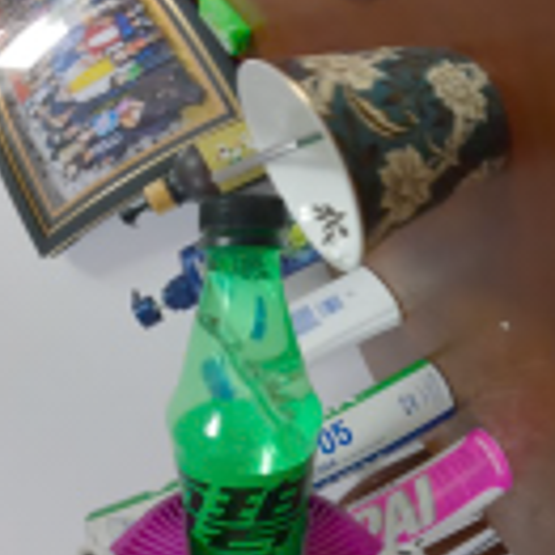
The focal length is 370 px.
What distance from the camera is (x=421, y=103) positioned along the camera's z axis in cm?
11.1

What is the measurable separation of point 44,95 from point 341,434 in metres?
0.571

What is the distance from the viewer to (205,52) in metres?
0.397

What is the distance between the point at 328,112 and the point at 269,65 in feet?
0.100

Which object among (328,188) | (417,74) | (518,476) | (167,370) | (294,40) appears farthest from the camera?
(167,370)

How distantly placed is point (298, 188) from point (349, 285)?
0.211 m

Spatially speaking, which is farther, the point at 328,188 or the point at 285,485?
the point at 328,188

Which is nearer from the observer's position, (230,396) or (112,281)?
(230,396)

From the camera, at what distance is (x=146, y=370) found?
1.801 feet

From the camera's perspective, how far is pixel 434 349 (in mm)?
318

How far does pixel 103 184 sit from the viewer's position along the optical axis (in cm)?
43.8

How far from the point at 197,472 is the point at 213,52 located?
0.458 metres

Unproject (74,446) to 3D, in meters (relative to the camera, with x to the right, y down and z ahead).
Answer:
(-0.365, 0.290, 0.540)

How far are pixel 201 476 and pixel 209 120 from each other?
43.2 centimetres

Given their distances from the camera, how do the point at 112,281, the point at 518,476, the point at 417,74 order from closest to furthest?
the point at 417,74, the point at 518,476, the point at 112,281

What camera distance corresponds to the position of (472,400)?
27.2cm

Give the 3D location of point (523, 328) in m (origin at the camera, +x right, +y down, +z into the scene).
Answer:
(0.143, 0.021, 0.178)

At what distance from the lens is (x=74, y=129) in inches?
16.58

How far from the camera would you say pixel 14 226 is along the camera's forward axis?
47.3 centimetres

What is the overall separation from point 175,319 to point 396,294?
0.335m

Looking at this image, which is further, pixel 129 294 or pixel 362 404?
pixel 129 294

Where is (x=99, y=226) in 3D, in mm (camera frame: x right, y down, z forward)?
(-258, -85, 502)

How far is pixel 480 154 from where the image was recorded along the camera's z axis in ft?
0.419
